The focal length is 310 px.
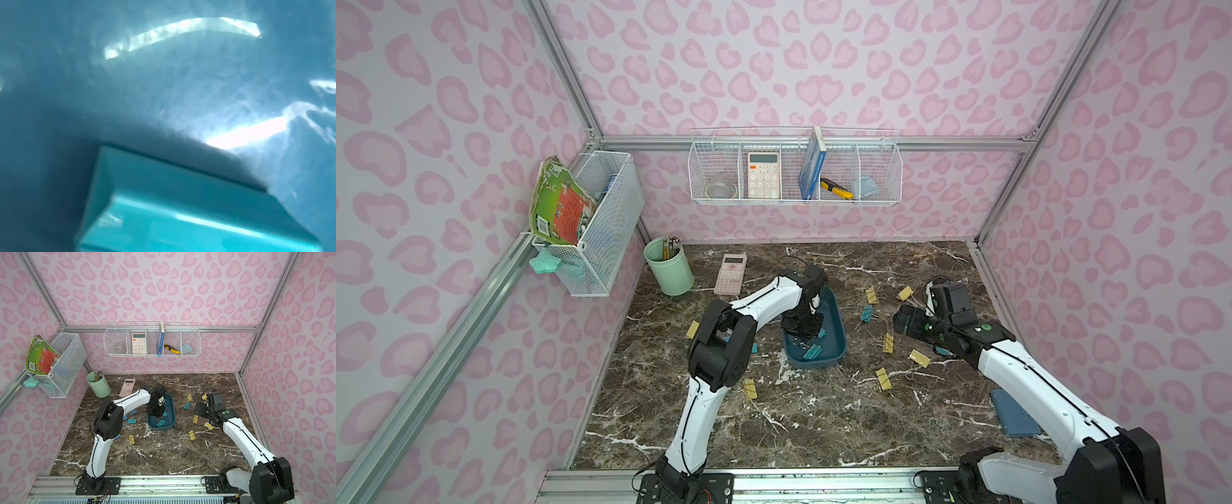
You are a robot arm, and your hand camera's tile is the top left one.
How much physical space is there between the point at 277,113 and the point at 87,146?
0.045 metres

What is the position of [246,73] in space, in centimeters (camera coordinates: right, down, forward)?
(1.6, -1.1, 7.3)

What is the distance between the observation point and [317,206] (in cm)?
9.5

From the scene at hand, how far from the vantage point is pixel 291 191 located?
3.57 inches

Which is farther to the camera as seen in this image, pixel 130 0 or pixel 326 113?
pixel 326 113

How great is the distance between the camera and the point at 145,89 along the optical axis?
68 mm

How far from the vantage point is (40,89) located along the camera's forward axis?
61 millimetres

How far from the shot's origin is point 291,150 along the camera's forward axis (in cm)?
8.5

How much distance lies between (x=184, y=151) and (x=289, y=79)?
0.091ft

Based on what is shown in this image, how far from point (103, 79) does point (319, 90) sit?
0.049m

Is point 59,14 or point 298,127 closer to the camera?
point 59,14

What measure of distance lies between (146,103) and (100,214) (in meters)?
0.025

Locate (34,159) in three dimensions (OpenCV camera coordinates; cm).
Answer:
(-3.1, 0.7, 6.7)

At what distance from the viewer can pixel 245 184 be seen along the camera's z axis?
8.6 cm

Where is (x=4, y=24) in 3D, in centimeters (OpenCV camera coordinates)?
(-3.1, -1.8, 5.4)

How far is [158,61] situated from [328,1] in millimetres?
36

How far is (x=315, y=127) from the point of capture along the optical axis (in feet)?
0.274

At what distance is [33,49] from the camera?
0.057 metres

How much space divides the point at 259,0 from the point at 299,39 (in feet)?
0.041

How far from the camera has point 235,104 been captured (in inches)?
2.97
